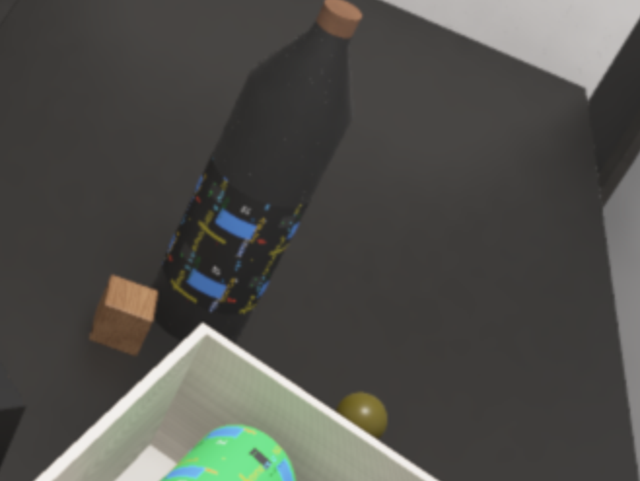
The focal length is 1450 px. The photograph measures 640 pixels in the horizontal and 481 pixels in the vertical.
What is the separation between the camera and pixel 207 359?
1.039 m

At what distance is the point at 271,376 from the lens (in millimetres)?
1023

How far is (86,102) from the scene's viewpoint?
4.749ft

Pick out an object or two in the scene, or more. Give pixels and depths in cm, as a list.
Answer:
- ball (364, 413): 117.4 cm
- block (123, 316): 114.5 cm
- bottle (259, 180): 112.1 cm

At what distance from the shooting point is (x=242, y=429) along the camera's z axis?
1017 mm
